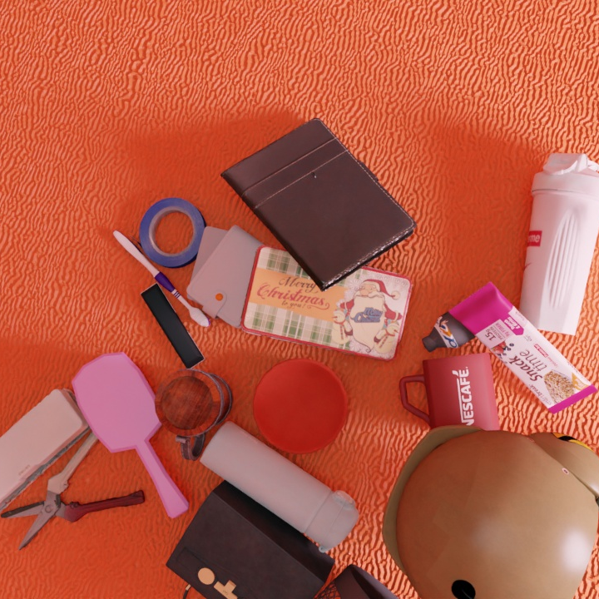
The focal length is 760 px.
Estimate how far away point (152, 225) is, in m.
1.025
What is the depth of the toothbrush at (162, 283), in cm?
102.9
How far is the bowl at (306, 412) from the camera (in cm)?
98.8
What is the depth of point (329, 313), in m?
0.949
